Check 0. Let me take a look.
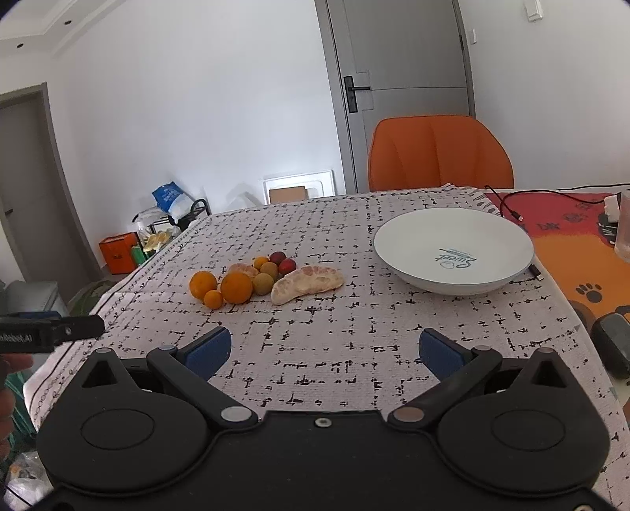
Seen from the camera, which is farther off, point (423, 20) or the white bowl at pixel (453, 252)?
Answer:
point (423, 20)
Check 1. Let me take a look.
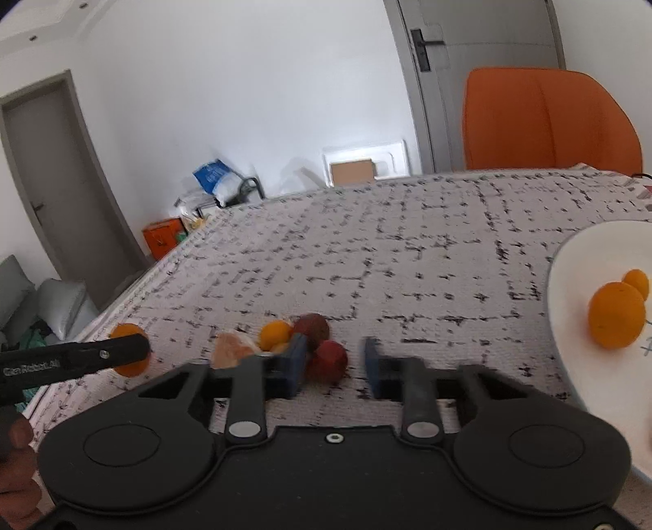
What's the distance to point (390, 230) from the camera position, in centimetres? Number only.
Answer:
29
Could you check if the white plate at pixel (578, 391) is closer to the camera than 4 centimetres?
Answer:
no
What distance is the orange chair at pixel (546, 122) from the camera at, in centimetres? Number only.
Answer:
49
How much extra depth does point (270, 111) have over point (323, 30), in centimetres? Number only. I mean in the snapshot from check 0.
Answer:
30
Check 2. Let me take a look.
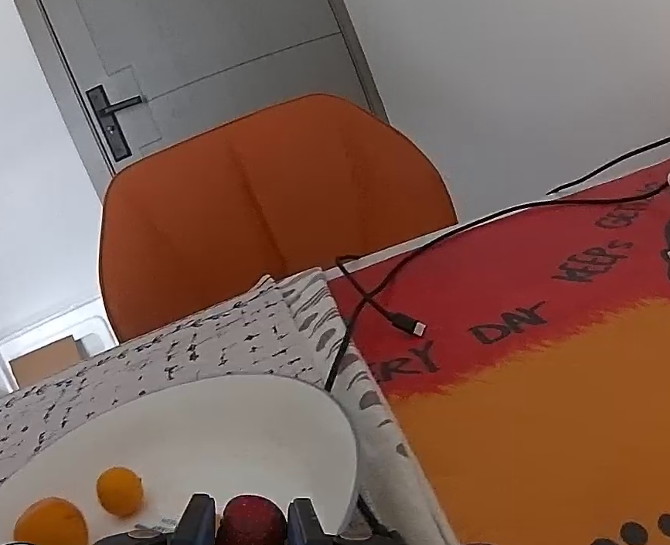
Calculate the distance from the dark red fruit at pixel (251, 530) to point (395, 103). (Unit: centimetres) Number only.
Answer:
159
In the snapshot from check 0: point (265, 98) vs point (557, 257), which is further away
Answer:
point (265, 98)
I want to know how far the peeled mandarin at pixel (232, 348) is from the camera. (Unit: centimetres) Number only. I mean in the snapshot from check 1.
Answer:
19
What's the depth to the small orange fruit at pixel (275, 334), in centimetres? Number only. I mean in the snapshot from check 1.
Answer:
19
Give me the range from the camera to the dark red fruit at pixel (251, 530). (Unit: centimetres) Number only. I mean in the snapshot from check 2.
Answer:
12
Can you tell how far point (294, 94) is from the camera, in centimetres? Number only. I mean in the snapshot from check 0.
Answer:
158
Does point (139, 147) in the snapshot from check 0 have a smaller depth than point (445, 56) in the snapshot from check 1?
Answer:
no
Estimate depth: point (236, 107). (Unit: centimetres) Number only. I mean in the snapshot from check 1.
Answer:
157
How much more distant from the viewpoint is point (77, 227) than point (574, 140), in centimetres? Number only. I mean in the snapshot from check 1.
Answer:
129
